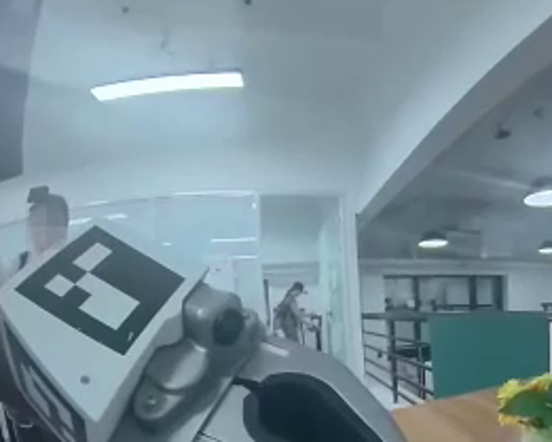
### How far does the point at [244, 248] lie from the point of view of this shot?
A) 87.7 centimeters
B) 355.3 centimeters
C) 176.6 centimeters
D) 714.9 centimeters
B

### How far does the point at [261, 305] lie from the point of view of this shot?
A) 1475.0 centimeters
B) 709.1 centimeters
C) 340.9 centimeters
C

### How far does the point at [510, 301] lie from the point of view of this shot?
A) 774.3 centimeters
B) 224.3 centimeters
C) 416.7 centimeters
C

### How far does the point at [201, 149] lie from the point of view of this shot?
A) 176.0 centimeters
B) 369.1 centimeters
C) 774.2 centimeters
B

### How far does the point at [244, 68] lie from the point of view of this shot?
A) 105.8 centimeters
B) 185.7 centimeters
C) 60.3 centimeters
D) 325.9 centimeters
D

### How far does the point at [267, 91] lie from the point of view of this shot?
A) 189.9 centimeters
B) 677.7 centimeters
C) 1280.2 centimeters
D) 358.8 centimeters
D

